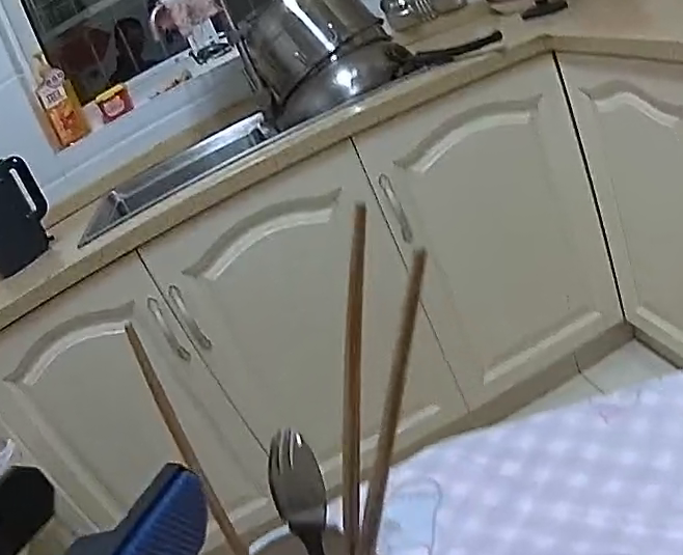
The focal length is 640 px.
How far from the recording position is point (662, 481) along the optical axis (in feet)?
1.044

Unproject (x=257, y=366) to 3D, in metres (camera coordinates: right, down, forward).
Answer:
(-0.163, 0.169, 1.219)

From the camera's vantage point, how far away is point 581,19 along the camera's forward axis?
1132 mm

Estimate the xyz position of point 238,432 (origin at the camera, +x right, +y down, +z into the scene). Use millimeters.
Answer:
(-214, 307, 1257)

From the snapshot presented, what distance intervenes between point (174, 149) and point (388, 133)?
0.680 m

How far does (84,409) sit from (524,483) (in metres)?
1.010

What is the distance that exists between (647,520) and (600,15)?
3.573 feet

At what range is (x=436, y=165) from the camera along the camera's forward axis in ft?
3.830

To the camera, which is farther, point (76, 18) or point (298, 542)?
point (76, 18)

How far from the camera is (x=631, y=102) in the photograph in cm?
97.1

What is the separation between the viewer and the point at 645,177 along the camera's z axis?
41.16 inches

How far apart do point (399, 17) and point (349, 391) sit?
154.4cm

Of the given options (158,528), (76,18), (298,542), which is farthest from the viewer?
(76,18)

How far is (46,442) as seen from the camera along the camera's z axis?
1.165 metres

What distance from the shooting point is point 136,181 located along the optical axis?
152.2cm

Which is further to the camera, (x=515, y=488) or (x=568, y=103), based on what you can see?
(x=568, y=103)

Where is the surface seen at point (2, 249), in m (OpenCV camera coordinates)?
(-0.740, -0.061, 1.250)

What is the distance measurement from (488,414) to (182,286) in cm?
73.1

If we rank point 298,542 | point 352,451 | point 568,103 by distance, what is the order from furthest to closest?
point 568,103 > point 298,542 > point 352,451

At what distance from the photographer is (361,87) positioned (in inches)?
47.80

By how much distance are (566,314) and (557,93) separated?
1.623 feet

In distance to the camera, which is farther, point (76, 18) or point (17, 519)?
point (76, 18)

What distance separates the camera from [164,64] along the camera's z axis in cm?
159.1
